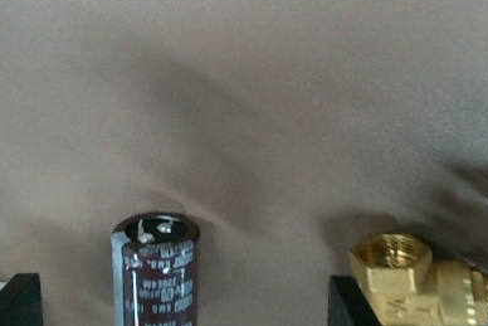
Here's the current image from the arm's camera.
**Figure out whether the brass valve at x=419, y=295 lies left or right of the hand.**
Right, I think.

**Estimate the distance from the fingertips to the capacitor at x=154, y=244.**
Roughly 0.023 metres.

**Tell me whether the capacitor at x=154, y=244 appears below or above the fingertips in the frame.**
The capacitor at x=154, y=244 appears above the fingertips in the frame.

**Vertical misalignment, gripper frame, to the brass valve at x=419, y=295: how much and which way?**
0.006 metres up in the tool frame.

